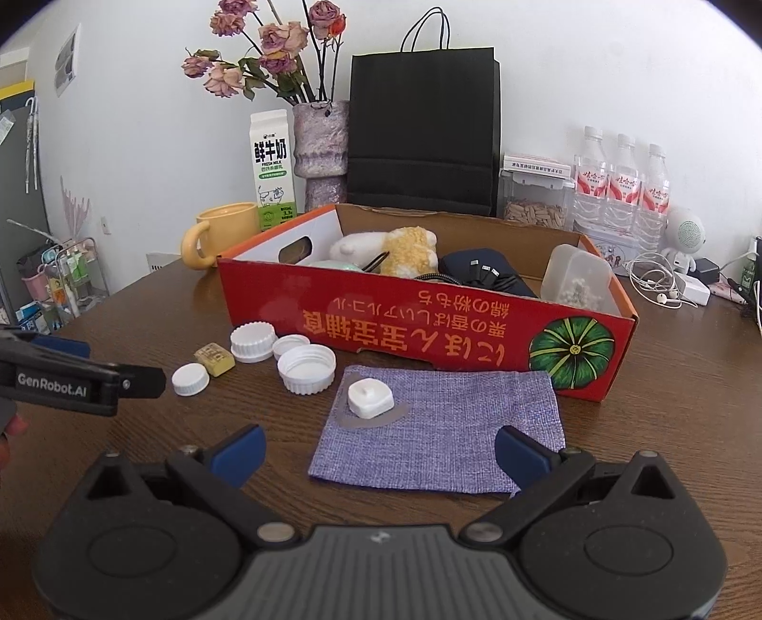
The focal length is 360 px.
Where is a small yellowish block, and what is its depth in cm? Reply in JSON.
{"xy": [215, 358], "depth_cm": 25.5}
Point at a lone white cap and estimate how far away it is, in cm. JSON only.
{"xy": [191, 379], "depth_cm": 23.4}
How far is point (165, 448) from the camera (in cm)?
19.1
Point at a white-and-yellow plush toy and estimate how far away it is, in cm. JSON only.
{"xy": [391, 246], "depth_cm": 35.3}
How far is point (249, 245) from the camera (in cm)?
31.2
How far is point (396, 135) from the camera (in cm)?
51.2
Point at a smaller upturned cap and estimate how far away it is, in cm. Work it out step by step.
Pixel: (291, 345)
Endpoints: (272, 352), (304, 336)
Apparent size = √((304 − 272)² + (352 − 336)²) = 36 px
Physical size ≈ 2.9 cm
Distance from the camera = focal length × physical size / apparent size = 360 × 2.9 / 36 = 29.0 cm
